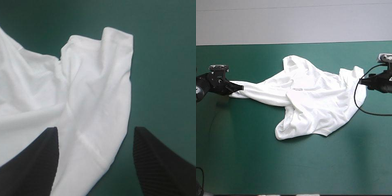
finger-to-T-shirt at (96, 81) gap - 7.7 inches
